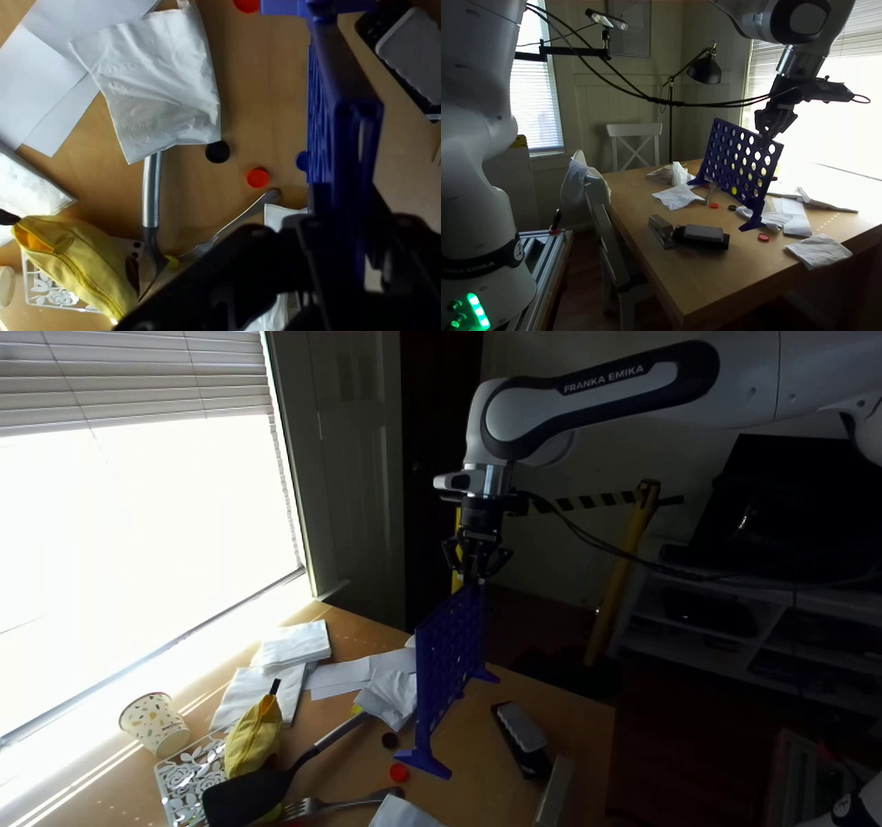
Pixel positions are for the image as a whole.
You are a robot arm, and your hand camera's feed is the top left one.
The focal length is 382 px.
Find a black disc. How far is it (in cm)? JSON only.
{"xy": [218, 152], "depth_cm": 48.4}
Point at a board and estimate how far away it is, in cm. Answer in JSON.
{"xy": [354, 89], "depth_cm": 13.6}
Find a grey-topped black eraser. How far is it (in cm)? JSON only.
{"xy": [427, 57], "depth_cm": 38.4}
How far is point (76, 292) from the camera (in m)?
0.523
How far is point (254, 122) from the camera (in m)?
0.465
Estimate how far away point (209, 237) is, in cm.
58.3
